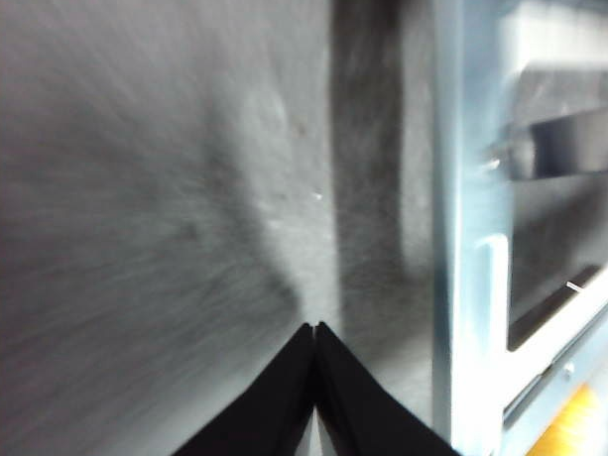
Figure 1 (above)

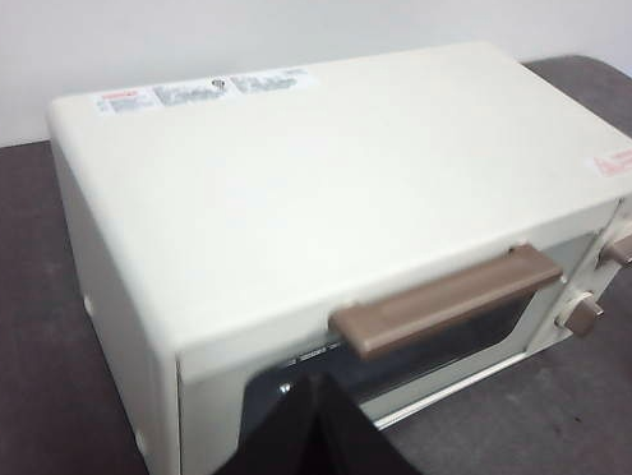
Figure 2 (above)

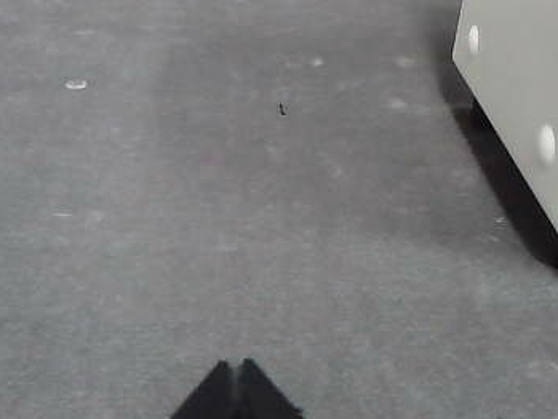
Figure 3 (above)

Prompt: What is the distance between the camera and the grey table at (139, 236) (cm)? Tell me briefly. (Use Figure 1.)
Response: It's about 10.1cm away.

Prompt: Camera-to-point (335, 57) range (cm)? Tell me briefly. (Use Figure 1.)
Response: 13.2cm from the camera.

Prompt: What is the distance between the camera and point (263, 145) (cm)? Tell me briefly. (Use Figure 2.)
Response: That's 34.5cm.

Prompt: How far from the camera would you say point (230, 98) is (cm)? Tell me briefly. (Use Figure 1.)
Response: The depth is 11.2cm.

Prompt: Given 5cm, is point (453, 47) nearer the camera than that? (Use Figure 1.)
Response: no

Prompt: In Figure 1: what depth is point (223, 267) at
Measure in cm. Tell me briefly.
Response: I'd say 11.5cm.

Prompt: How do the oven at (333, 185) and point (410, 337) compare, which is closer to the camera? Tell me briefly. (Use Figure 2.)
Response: Point (410, 337) is the nearer one.

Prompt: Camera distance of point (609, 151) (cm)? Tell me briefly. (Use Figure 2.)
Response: Close to 39.5cm.

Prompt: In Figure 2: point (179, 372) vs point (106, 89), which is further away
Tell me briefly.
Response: Point (106, 89), by depth.

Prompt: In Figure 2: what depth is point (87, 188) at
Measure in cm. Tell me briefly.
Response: About 30.0cm.

